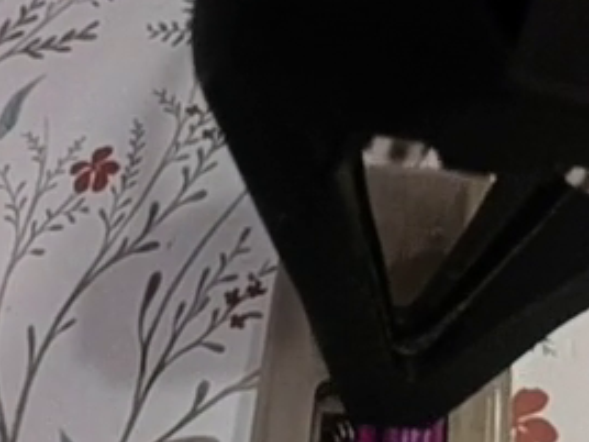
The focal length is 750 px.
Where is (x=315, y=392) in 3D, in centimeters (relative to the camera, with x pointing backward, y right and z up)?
(-13.4, 0.3, -3.1)

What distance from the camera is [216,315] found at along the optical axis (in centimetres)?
16.8

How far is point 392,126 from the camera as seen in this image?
69mm

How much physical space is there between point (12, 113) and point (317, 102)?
0.549 ft

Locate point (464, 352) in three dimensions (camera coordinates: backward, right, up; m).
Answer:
(-0.105, 0.024, -0.019)

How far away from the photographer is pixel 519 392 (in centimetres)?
15.0

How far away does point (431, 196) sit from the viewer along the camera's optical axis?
153 millimetres

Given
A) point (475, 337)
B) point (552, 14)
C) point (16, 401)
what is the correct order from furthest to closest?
point (16, 401)
point (475, 337)
point (552, 14)

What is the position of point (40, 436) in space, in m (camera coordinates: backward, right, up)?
(-0.157, -0.057, -0.047)

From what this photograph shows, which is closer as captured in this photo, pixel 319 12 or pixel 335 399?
pixel 319 12

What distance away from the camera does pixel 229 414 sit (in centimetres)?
15.5

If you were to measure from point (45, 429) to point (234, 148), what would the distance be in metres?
0.110

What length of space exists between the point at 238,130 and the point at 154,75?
5.72 inches

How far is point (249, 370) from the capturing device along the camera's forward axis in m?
0.160

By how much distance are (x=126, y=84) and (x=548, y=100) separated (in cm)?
16.4

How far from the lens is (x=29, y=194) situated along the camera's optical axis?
7.59 inches

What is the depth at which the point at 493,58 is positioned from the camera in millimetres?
62

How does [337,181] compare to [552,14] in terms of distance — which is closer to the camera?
[552,14]

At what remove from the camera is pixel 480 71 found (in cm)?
6.3

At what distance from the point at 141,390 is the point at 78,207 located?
0.176 feet

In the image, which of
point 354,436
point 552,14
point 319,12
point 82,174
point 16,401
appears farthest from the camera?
point 82,174

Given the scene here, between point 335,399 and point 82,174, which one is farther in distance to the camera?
point 82,174

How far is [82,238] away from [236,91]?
0.126 metres
